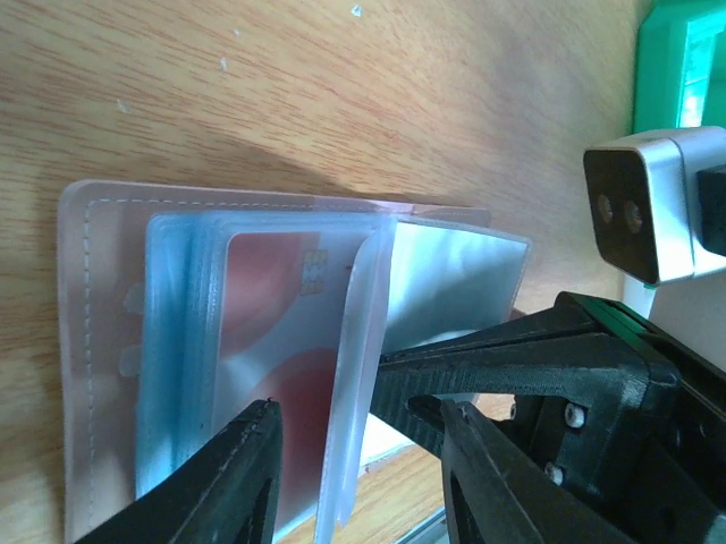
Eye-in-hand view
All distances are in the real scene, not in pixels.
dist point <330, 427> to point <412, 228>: 2.6 inches
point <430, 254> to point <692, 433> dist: 3.4 inches
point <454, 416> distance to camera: 3.5 inches
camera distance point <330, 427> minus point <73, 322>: 1.1 inches
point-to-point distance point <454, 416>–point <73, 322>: 3.0 inches
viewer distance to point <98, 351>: 3.5 inches
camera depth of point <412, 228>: 5.6 inches
